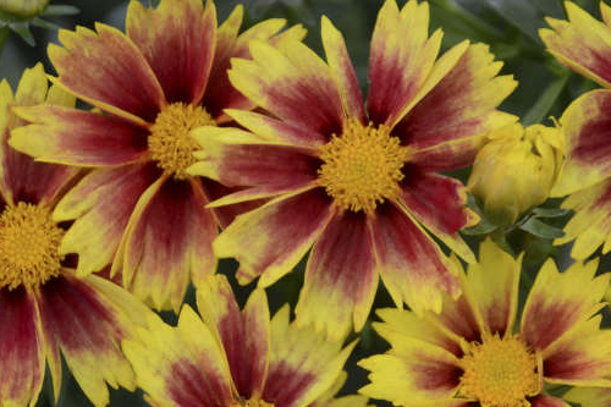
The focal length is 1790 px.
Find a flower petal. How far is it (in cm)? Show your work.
Position in the image: (15, 161)
Endpoints: (23, 72), (29, 203)
Size in the image = √((29 - 23)² + (203 - 72)²) = 131 px
Actual size ≈ 2.2 cm
Depth = focal length · actual size / size in the image = 1790 · 2.2 / 131 = 30.1 cm
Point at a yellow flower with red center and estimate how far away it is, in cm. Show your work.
Position in the image: (356, 164)
Endpoints: (263, 286), (436, 32)
Size in the image = √((436 - 263)² + (286 - 32)²) = 307 px
Actual size ≈ 5.1 cm
Depth = focal length · actual size / size in the image = 1790 · 5.1 / 307 = 29.7 cm
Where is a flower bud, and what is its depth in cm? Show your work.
Position in the image: (516, 170)
Endpoints: (484, 212), (551, 127)
Size in the image = √((551 - 484)² + (212 - 127)²) = 108 px
Actual size ≈ 1.7 cm
Depth = focal length · actual size / size in the image = 1790 · 1.7 / 108 = 28.2 cm
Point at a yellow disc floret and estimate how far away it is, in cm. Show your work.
Position in the image: (362, 166)
Endpoints: (341, 209), (381, 125)
Size in the image = √((381 - 341)² + (209 - 125)²) = 93 px
Actual size ≈ 1.6 cm
Depth = focal length · actual size / size in the image = 1790 · 1.6 / 93 = 30.8 cm
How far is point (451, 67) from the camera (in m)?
0.29
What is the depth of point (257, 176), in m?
0.29
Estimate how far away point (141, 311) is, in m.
0.30
